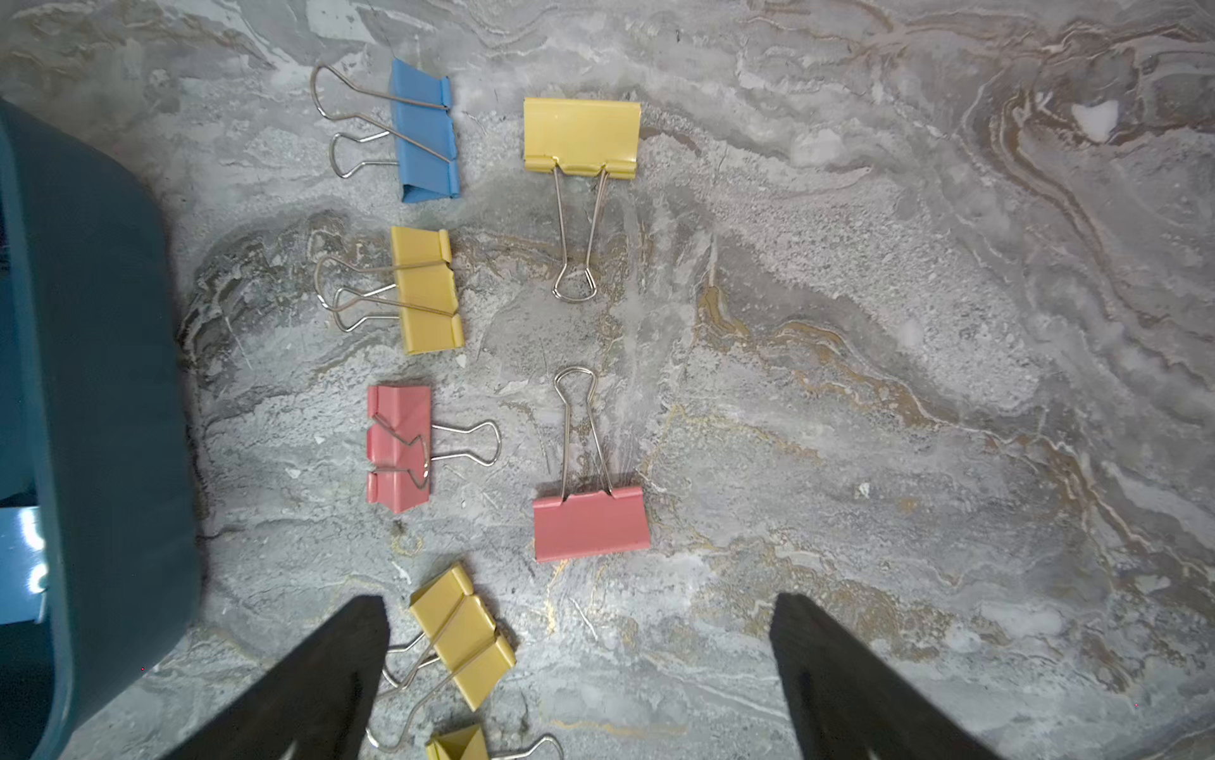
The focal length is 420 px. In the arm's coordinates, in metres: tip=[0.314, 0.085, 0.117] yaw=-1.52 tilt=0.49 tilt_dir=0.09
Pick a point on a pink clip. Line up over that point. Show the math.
Pink clip: at (592, 524)
Where the gripper would land: (590, 499)
Offset right in the picture ≈ 0.002 m
Offset up in the picture ≈ -0.009 m
Picture right, in the arm's axes = (cos(yaw), sin(yaw)) = (cos(-1.52), sin(-1.52)) = (0.051, -0.999)
Picture up, in the arm's axes = (-sin(yaw), cos(yaw)) = (0.999, 0.051)
Move = offset right · picture right + offset up · picture up = 0.002 · (0.051, -0.999) + (-0.009) · (0.999, 0.051) = (-0.009, -0.002) m
Goal = tip + move = (0.314, 0.085) + (-0.009, -0.002) = (0.305, 0.083) m
Length of the move = √((-0.009)² + (-0.002)²) = 0.009 m
Lined up already (within 0.02 m)? 0.009 < 0.02, so yes
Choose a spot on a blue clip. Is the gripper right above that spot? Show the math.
Blue clip: at (424, 130)
Where the gripper would land: (590, 499)
Offset right in the picture ≈ -0.074 m
Offset up in the picture ≈ 0.154 m
Picture right, in the arm's axes = (cos(yaw), sin(yaw)) = (cos(-1.52), sin(-1.52)) = (0.051, -0.999)
Picture up, in the arm's axes = (-sin(yaw), cos(yaw)) = (0.999, 0.051)
Move = offset right · picture right + offset up · picture up = -0.074 · (0.051, -0.999) + 0.154 · (0.999, 0.051) = (0.150, 0.082) m
Goal = tip + move = (0.314, 0.085) + (0.150, 0.082) = (0.464, 0.167) m
Length of the move = √(0.150² + 0.082²) = 0.171 m
Lined up (within 0.02 m)? 0.171 ≥ 0.02, so no
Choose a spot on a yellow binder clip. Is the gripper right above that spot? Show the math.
Yellow binder clip: at (424, 280)
Where the gripper would land: (590, 499)
Offset right in the picture ≈ -0.073 m
Offset up in the picture ≈ 0.092 m
Picture right, in the arm's axes = (cos(yaw), sin(yaw)) = (cos(-1.52), sin(-1.52)) = (0.051, -0.999)
Picture up, in the arm's axes = (-sin(yaw), cos(yaw)) = (0.999, 0.051)
Move = offset right · picture right + offset up · picture up = -0.073 · (0.051, -0.999) + 0.092 · (0.999, 0.051) = (0.088, 0.078) m
Goal = tip + move = (0.314, 0.085) + (0.088, 0.078) = (0.402, 0.163) m
Length of the move = √(0.088² + 0.078²) = 0.118 m
Lined up (within 0.02 m)? 0.118 ≥ 0.02, so no
